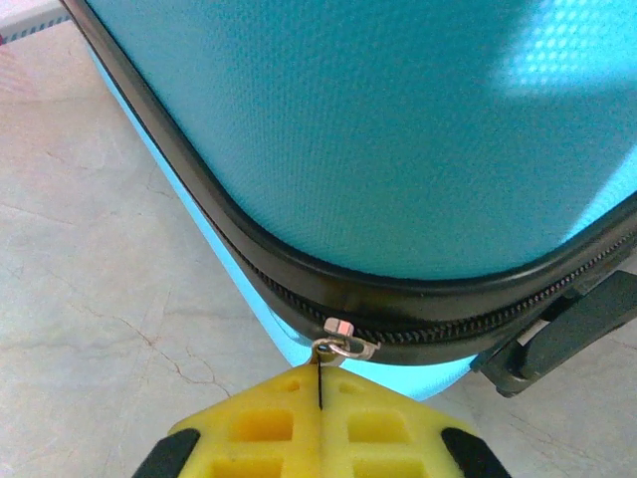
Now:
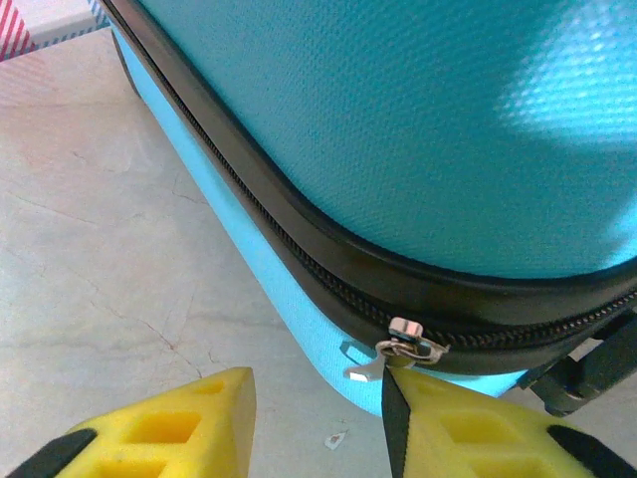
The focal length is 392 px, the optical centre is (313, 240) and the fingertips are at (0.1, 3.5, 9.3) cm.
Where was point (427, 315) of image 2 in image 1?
[357, 315]
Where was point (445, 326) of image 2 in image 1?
[375, 324]
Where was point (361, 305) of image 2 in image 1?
[300, 306]
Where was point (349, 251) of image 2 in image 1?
[283, 261]
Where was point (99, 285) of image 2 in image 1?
[76, 285]
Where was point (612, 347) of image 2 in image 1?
[553, 329]
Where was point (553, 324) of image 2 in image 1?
[474, 319]
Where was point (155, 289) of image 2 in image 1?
[132, 287]
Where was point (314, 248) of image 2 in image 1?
[254, 257]
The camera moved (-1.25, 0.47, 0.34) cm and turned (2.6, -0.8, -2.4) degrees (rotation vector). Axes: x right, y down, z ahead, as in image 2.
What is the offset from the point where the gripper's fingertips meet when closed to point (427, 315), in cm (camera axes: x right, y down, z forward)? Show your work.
Match in image 1: (357, 315)
Lens distortion: small
Without the rotation = (357, 315) rotated by (-2.6, 0.8, 2.4) degrees = (359, 336)
Parallax in x = 359 − 427 = -68 px
Pixels from centre = 359 − 313 = 46 px
Depth = (focal length × move right − pixels from centre × move ahead) / parallax = (392 × (-1.25) − 46 × 0.34) / (-68) = (-490 − 15.64) / (-68) = -505.64 / (-68) = 7.4 cm
Right of the camera = (x − centre x) × depth / focal length = (427 − 313) × 7.4 / 392 = 2.2 cm
Down from the camera = (y − centre y) × depth / focal length = (315 − 240) × 7.4 / 392 = 1.4 cm
From the fingertips = (right, down, depth) − fingertips = (2.2, 1.4, 7.4) − (0.1, 3.5, 9.3) = (2.1, -2.1, -1.9) cm
Would the fingertips close on that exact spot? no
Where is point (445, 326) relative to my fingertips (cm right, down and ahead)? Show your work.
Match in image 1: (375, 324)
Lens distortion: small
Without the rotation = (375, 324) rotated by (-2.6, 0.8, 2.4) degrees = (377, 346)
Parallax in x = 377 − 445 = -68 px
Pixels from centre = 377 − 313 = 64 px
Depth = (focal length × move right − pixels from centre × move ahead) / parallax = (392 × (-1.25) − 64 × 0.34) / (-68) = (-490 − 21.76) / (-68) = -511.76 / (-68) = 7.5 cm
Right of the camera = (x − centre x) × depth / focal length = (445 − 313) × 7.5 / 392 = 2.5 cm
Down from the camera = (y − centre y) × depth / focal length = (326 − 240) × 7.5 / 392 = 1.6 cm
From the fingertips = (right, down, depth) − fingertips = (2.5, 1.6, 7.5) − (0.1, 3.5, 9.3) = (2.4, -1.9, -1.8) cm
Would the fingertips close on that exact spot? no
